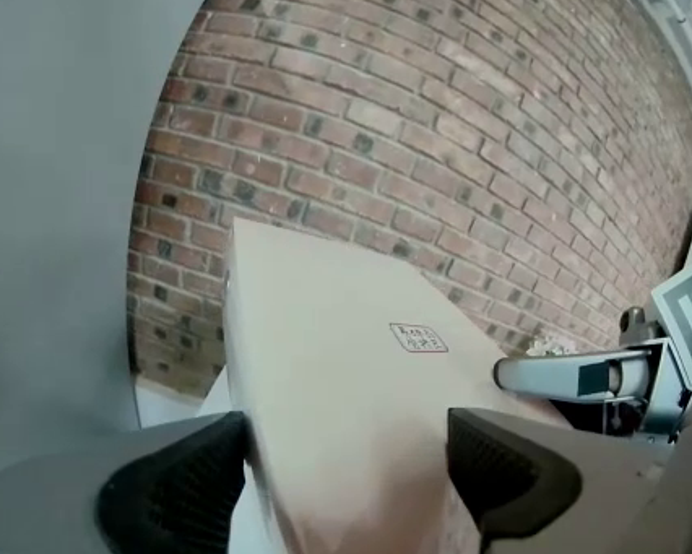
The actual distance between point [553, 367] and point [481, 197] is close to 51 cm.
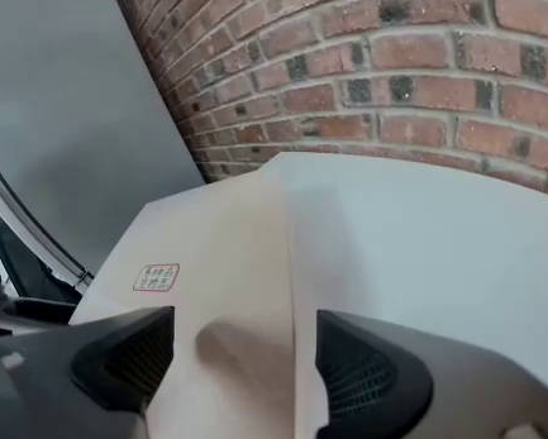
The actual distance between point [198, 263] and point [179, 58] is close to 59 cm.
